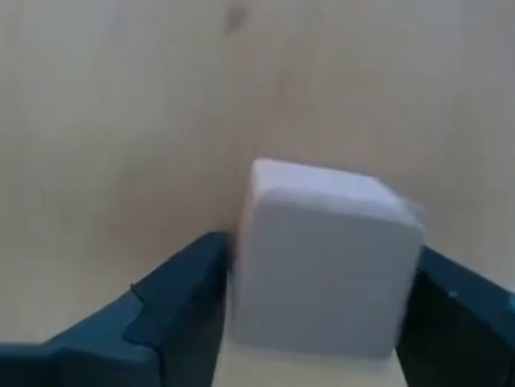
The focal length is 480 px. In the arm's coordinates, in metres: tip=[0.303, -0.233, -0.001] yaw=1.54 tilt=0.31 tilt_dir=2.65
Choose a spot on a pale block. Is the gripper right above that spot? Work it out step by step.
Pale block: at (322, 259)
Spot straight below the gripper: (298, 259)
Error right in the image ≈ -0.001 m
Error up in the image ≈ 0.006 m
Image right, in the arm's axes = (cos(yaw), sin(yaw)) = (cos(1.54), sin(1.54)) = (0.031, 1.000)
Image up, in the arm's axes = (-sin(yaw), cos(yaw)) = (-1.000, 0.031)
Move = error right × image right + error up × image up = -0.001 × (0.031, 1.000) + 0.006 × (-1.000, 0.031) = (-0.006, -0.001) m
New position = tip + move = (0.303, -0.233) + (-0.006, -0.001) = (0.297, -0.234) m
Length of the move = √((-0.006)² + (-0.001)²) = 0.006 m
Lined up (within 0.02 m)? 0.006 < 0.02, so yes
